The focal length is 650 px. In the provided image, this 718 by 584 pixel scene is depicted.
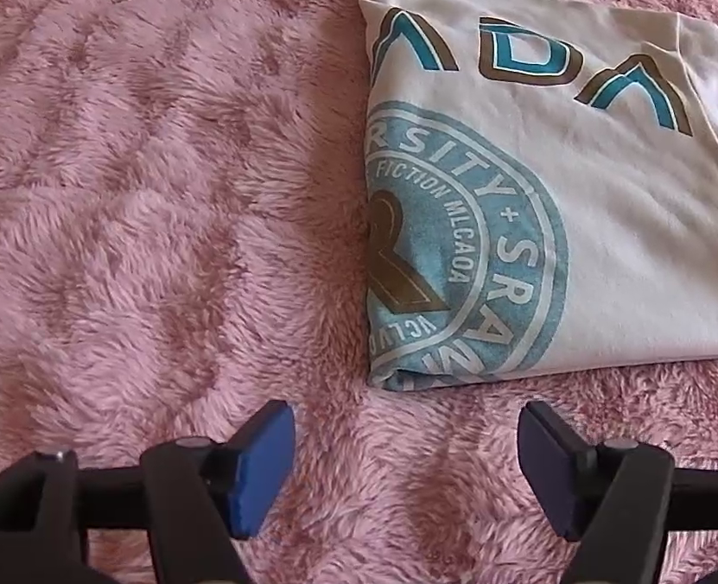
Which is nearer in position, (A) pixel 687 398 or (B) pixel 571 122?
(A) pixel 687 398

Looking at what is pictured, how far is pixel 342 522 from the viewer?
9.72 inches

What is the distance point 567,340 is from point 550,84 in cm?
16.4

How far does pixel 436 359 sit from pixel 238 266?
0.348ft

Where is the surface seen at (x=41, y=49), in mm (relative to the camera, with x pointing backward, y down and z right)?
(-400, -170, -232)

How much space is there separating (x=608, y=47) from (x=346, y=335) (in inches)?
10.67

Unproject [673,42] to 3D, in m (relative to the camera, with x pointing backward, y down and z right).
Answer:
(-0.382, -0.171, 0.216)

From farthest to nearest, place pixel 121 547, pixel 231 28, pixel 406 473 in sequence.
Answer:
pixel 231 28
pixel 406 473
pixel 121 547

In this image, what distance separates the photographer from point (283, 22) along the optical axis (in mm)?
437

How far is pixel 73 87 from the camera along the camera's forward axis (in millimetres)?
383

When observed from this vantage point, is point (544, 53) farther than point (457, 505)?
Yes

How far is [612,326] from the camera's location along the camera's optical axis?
28.0 centimetres

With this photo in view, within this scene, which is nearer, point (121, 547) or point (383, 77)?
point (121, 547)

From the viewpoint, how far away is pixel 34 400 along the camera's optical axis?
26.1cm

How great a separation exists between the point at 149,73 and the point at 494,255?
256mm

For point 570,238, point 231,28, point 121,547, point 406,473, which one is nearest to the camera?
point 121,547

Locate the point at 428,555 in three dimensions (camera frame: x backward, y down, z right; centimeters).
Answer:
(-24.2, 10.6, 2.7)

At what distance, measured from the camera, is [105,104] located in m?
0.379

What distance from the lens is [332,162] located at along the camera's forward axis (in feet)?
1.184

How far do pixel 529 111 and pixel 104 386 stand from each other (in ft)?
0.866

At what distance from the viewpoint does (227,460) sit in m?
0.098

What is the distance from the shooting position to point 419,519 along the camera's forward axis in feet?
0.819

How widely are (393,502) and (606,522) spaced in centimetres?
19.0
